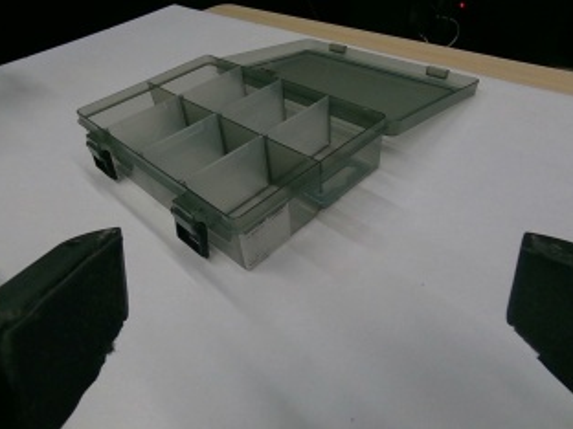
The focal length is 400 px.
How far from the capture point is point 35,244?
0.255 meters

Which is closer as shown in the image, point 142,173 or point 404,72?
point 142,173

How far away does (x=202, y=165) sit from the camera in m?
0.287

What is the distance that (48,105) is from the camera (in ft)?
1.350

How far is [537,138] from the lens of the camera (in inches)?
11.19

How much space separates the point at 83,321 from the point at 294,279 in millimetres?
150

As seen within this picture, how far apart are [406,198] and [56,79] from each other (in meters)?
0.431

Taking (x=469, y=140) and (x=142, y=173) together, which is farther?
(x=469, y=140)

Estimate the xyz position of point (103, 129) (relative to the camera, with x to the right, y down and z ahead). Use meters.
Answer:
(-0.127, -0.059, 0.273)

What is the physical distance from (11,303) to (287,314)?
0.496 ft

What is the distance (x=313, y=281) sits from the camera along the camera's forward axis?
213 millimetres

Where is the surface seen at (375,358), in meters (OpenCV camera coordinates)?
(0.040, 0.064, 0.179)

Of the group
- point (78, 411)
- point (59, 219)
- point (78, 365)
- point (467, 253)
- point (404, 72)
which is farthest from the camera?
point (404, 72)

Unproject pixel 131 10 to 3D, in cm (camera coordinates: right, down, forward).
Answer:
(-26.4, -34.8, 66.5)

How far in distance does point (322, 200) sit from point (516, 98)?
219 mm

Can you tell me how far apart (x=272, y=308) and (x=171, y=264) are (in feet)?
0.226

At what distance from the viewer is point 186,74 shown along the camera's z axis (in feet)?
1.156

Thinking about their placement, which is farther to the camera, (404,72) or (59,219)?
(404,72)

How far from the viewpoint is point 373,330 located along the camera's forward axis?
7.43 inches

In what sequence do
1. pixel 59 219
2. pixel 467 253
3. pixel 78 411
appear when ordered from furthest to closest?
pixel 59 219 → pixel 467 253 → pixel 78 411

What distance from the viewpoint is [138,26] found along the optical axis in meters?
0.576

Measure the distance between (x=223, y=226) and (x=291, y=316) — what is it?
0.185 ft

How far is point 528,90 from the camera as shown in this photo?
333 mm
